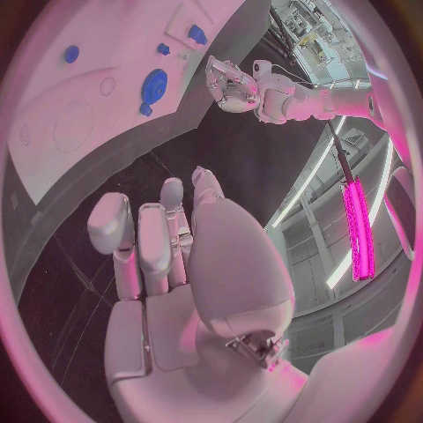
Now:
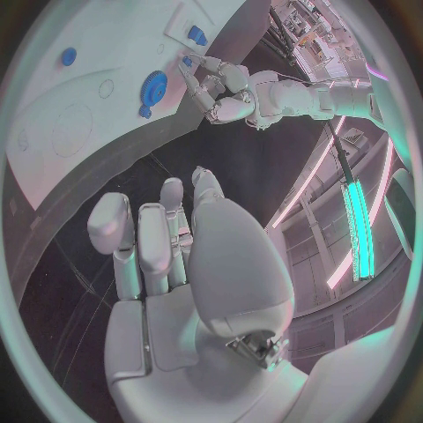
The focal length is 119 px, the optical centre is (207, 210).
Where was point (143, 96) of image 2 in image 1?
[143, 94]
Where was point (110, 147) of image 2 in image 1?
[111, 144]
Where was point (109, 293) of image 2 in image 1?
[109, 290]
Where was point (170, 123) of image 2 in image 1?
[170, 122]
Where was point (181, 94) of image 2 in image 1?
[181, 93]
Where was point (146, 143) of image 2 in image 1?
[147, 141]
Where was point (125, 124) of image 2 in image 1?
[126, 122]
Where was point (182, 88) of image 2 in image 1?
[183, 86]
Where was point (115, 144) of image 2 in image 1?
[115, 141]
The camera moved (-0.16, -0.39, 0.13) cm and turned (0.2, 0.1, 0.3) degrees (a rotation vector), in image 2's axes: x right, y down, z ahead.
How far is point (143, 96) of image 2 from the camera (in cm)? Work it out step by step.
Match in image 1: (143, 94)
Lens distortion: too large to triangulate
Estimated depth ≈ 15.8 cm
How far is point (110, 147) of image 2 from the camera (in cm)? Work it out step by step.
Match in image 1: (111, 144)
Lens distortion: too large to triangulate
Estimated depth ≈ 17.9 cm
